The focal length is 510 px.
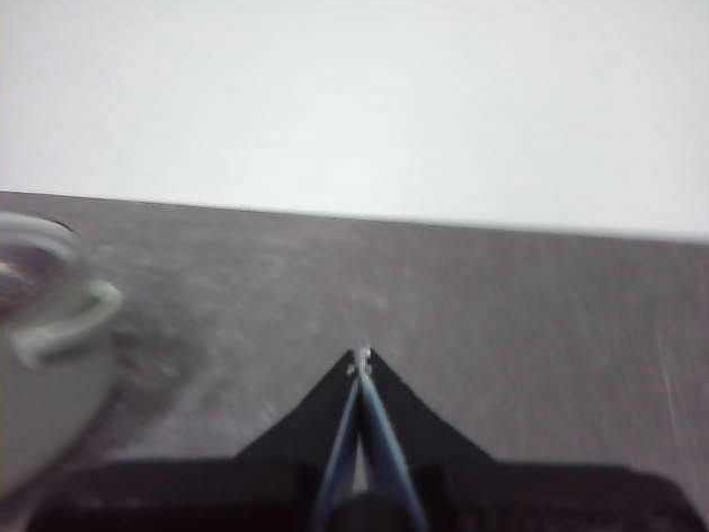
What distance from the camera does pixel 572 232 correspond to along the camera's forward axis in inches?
29.18

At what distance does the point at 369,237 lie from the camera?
29.00 inches

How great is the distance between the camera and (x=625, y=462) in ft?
1.164

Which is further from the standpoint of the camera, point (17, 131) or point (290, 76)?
point (17, 131)

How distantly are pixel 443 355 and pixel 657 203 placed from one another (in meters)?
0.446

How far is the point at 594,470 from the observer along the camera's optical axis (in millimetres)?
57

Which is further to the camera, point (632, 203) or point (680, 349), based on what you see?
point (632, 203)

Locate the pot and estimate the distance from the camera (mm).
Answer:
(42,357), 311 mm

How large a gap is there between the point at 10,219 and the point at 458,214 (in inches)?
22.74

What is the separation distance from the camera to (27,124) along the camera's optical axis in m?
0.895

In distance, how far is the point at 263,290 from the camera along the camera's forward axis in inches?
23.56

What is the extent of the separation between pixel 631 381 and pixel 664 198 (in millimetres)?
383

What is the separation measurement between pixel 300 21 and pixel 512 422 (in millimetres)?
609

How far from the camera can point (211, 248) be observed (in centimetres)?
71.1

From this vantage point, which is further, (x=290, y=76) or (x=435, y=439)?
(x=290, y=76)

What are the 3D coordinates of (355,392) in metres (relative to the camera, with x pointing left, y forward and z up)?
(0.000, 0.108, -0.027)

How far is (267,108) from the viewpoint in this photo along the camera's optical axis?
79.2 centimetres

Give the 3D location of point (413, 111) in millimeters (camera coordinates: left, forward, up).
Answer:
(-86, 743, 227)
